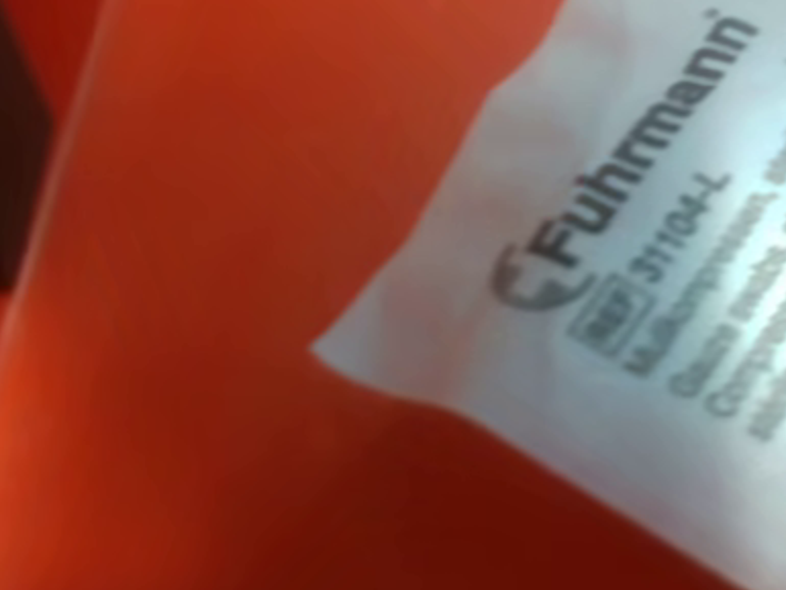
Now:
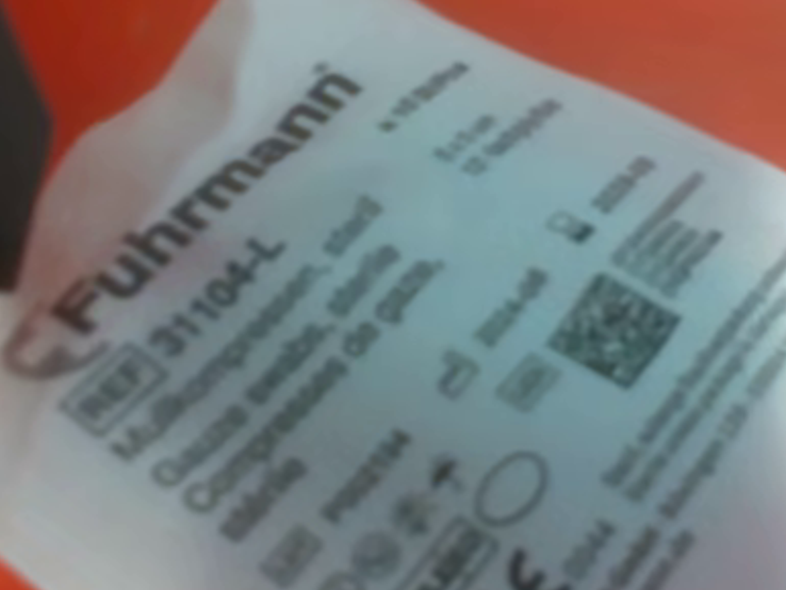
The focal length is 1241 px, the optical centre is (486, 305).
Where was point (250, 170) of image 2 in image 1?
[675, 111]
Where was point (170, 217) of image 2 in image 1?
[614, 158]
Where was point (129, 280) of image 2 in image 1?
[595, 217]
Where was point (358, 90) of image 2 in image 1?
[755, 31]
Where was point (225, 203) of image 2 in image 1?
[662, 142]
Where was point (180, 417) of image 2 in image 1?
[678, 336]
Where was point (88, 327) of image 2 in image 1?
[572, 261]
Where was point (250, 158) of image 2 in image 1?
[670, 100]
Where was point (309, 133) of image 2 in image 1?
[720, 74]
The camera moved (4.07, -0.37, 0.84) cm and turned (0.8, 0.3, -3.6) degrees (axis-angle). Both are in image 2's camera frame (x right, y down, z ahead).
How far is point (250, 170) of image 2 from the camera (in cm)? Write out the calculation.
In image 1: (675, 111)
Lens distortion: small
Corrected for the turn = (675, 111) rotated by (-0.8, -0.3, 3.6) degrees = (679, 141)
Disparity in x = 679 - 250 = 429 px
Pixels from centre = 679 - 486 = 193 px
Depth = (focal length * move right - pixels from centre * move ahead) / disparity = (1241 * 4.07 - 193 * 0.84) / 429 = (5050.87 - 162.12) / 429 = 4888.75 / 429 = 11.4 cm
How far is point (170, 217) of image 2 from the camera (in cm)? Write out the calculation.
In image 1: (614, 158)
Lens distortion: small
Corrected for the turn = (614, 158) rotated by (-0.8, -0.3, 3.6) degrees = (616, 184)
Disparity in x = 616 - 170 = 446 px
Pixels from centre = 616 - 486 = 130 px
Depth = (focal length * move right - pixels from centre * move ahead) / disparity = (1241 * 4.07 - 130 * 0.84) / 446 = (5050.87 - 109.2) / 446 = 4941.67 / 446 = 11.1 cm
